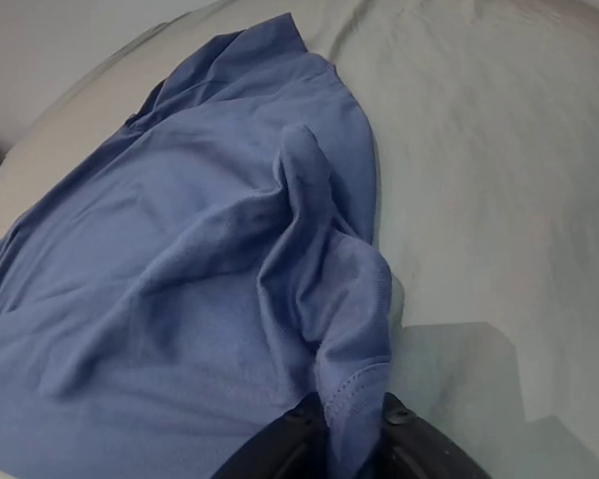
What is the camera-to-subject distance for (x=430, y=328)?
115mm

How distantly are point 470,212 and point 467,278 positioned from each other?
0.118 ft

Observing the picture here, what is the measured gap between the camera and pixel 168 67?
1.587ft

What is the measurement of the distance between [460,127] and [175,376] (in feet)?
0.706

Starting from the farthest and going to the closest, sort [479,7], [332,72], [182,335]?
[479,7] → [332,72] → [182,335]

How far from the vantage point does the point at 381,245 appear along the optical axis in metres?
0.144

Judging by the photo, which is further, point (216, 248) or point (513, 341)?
point (216, 248)

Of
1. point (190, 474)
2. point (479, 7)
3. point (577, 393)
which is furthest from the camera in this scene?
point (479, 7)

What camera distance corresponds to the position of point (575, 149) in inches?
5.25

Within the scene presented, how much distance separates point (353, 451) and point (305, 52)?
0.333m

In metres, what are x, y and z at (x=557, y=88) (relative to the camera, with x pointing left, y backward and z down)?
(-0.189, -0.166, -0.122)

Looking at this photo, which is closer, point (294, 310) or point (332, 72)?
point (294, 310)

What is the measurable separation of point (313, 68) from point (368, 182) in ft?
0.515

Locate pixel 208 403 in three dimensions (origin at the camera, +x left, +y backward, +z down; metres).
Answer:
(0.045, -0.130, 0.074)

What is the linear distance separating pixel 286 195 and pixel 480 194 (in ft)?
0.324

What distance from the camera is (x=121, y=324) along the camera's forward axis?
0.526ft

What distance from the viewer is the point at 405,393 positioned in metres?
0.105

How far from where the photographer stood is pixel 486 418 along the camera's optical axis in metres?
0.087

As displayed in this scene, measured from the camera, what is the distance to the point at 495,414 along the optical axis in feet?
0.285

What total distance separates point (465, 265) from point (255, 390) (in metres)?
0.107

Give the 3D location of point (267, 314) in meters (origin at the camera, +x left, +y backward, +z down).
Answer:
(0.014, -0.134, 0.032)

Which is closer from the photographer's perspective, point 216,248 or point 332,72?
point 216,248

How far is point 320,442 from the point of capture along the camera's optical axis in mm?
77
